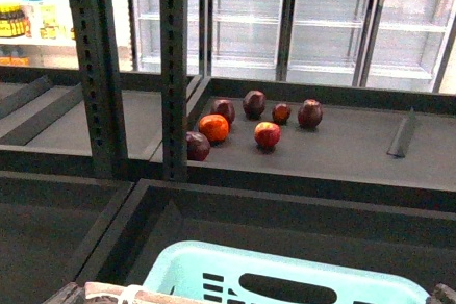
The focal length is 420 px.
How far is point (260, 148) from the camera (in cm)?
128.4
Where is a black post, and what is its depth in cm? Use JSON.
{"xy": [175, 6], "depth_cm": 70.8}
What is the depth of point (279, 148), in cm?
128.5
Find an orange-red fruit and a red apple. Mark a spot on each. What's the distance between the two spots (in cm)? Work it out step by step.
Orange-red fruit: at (213, 126), depth ~ 126.0 cm
Red apple: at (268, 131), depth ~ 127.6 cm
Offset in the image plane ~ 16.6 cm
Depth offset = 127.6 - 126.0 = 1.6 cm
Total distance = sqrt(offset in the image plane**2 + depth offset**2) = sqrt(16.6**2 + 1.6**2) = 16.7 cm
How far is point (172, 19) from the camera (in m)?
0.720
